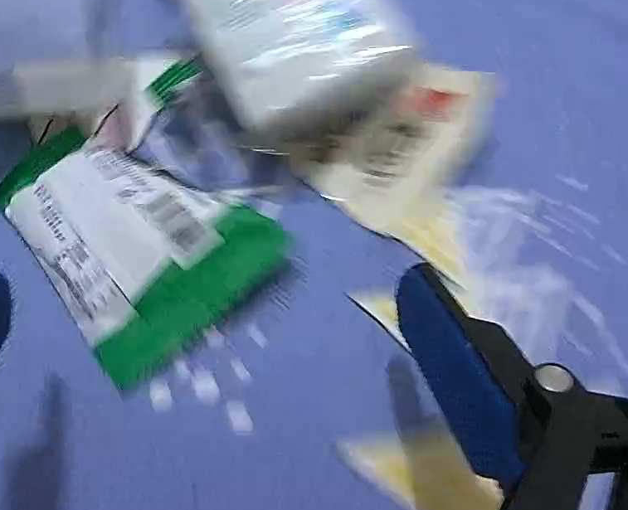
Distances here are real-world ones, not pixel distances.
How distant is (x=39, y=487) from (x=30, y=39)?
0.20m

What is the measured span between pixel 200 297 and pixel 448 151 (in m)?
0.10

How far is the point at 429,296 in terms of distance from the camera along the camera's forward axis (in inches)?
4.17

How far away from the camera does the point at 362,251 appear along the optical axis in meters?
0.16

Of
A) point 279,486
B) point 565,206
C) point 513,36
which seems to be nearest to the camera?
point 279,486

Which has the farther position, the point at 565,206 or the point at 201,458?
the point at 565,206

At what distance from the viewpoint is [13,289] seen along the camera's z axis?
5.61 inches

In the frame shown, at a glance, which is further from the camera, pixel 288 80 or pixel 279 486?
pixel 288 80

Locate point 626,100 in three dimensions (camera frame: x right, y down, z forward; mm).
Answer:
(159, -63, 212)

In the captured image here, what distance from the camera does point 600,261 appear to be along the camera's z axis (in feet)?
0.55

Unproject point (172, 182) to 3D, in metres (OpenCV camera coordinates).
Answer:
(-0.044, -0.022, 0.155)

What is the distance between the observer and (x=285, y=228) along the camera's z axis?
0.541 ft

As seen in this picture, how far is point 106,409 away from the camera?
0.425ft

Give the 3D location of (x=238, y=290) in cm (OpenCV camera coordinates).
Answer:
(-2.1, 1.0, 14.3)

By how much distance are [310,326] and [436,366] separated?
53 mm

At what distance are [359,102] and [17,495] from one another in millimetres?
163

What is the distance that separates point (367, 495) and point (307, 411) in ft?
0.10

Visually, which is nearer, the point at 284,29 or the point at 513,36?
the point at 284,29

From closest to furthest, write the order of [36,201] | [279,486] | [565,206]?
[279,486], [36,201], [565,206]

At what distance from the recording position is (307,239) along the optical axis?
16.4cm

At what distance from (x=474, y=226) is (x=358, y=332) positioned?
5.6 centimetres

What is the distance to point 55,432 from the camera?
12.4cm

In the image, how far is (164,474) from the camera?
0.404ft
